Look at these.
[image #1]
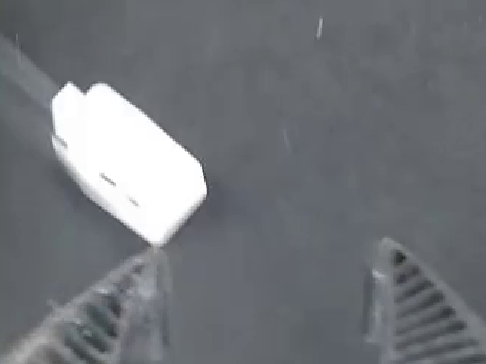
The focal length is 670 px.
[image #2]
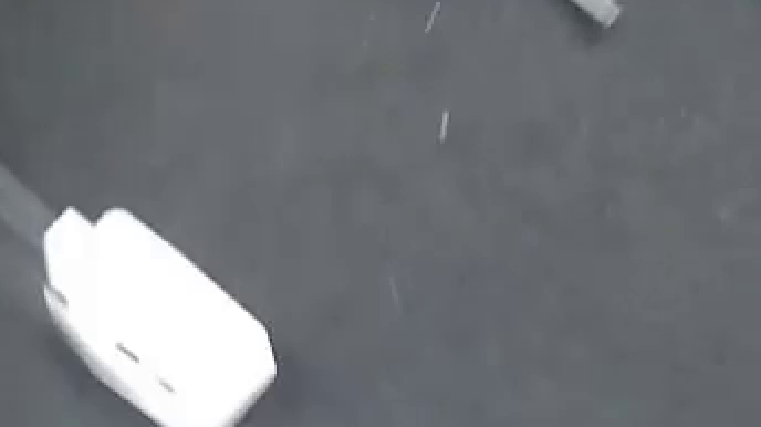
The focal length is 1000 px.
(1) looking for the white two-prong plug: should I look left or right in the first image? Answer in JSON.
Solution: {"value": "left"}
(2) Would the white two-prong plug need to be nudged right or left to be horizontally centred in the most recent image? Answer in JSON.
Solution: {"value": "right"}
